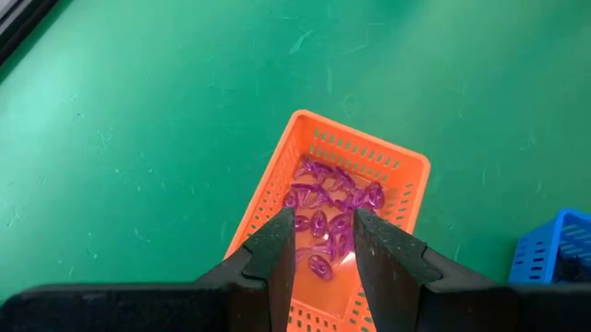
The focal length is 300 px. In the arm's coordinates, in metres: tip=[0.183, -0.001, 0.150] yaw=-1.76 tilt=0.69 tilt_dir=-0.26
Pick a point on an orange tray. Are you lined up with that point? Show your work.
Orange tray: pixel (329, 308)
Where the gripper would land if it went straight down: (300, 252)
Offset right in the image ≈ 0.024 m
Offset up in the image ≈ -0.044 m
Image right, in the arm's axes = (cos(yaw), sin(yaw)) = (cos(-1.76), sin(-1.76)) = (-0.188, -0.982)
Image up, in the arm's axes = (-sin(yaw), cos(yaw)) = (0.982, -0.188)
Move = offset right × image right + offset up × image up = 0.024 × (-0.188, -0.982) + (-0.044) × (0.982, -0.188) = (-0.048, -0.015) m
Target = tip + move = (0.183, -0.001) + (-0.048, -0.015) = (0.135, -0.016) m
Distance to move = √((-0.048)² + (-0.015)²) = 0.050 m
Lined up (within 0.02 m)? 0.050 ≥ 0.02, so no
